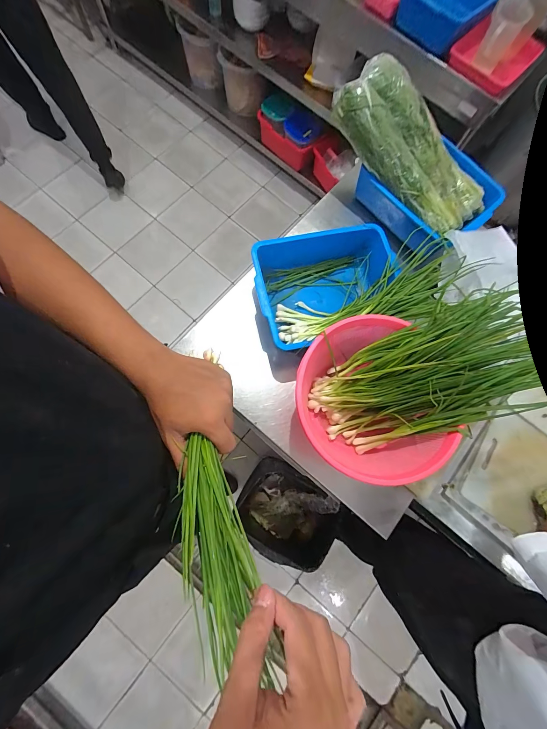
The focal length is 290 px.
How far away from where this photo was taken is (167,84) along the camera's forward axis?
6.162 feet

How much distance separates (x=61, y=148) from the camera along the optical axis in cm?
174.4

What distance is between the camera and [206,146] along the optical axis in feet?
6.167

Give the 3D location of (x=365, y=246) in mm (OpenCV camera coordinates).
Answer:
(217, -279, 683)

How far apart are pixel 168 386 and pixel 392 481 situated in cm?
36.0

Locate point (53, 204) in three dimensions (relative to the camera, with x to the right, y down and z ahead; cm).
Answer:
(-129.5, -94.2, 170.3)

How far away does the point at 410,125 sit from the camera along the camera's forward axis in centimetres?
63.8

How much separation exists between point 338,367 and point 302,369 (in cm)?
15.2

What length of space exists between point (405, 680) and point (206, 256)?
226.6cm

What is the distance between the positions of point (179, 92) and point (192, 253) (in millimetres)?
1130

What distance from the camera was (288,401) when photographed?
2.053ft

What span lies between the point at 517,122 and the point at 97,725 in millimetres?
2796

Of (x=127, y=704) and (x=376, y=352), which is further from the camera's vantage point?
(x=127, y=704)

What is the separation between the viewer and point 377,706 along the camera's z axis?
1.253m

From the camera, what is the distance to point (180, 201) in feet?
5.433

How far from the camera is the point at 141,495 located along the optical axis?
0.292 metres

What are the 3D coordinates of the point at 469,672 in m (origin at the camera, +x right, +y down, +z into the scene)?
(0.301, 0.472, 0.443)

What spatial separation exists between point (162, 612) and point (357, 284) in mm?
1499

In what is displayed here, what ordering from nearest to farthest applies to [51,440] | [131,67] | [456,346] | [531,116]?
[51,440], [456,346], [531,116], [131,67]

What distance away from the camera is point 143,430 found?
1.042 feet

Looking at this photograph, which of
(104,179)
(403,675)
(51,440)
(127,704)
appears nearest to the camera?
(51,440)

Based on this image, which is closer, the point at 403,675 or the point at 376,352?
the point at 376,352

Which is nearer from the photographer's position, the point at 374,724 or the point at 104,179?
the point at 374,724
